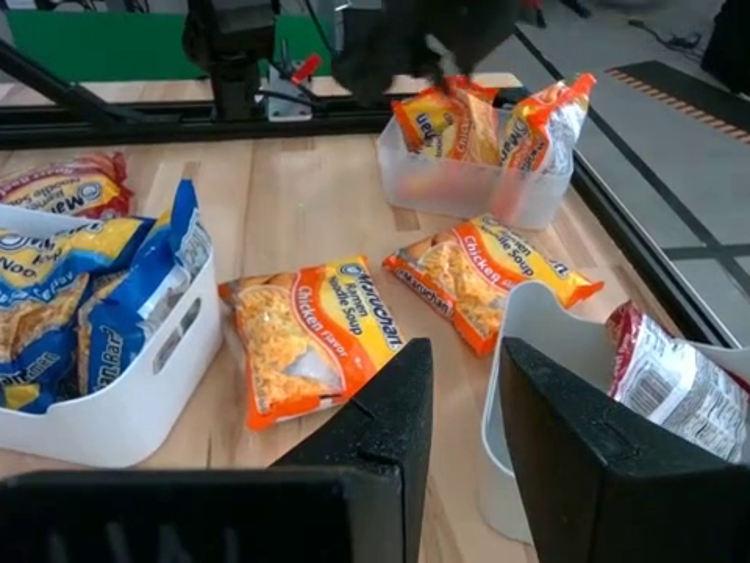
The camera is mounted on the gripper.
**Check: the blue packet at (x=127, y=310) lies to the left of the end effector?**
yes

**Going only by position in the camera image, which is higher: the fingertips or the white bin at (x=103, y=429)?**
the fingertips

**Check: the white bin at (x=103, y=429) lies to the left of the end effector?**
yes

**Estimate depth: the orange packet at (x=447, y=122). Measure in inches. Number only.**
20.3

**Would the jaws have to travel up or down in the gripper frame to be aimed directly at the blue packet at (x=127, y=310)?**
down

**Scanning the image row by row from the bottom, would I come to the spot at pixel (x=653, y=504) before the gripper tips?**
yes

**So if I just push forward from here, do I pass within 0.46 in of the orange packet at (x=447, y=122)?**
no

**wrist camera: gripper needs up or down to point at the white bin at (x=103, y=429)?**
down

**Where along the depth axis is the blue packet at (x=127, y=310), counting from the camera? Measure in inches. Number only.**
9.7

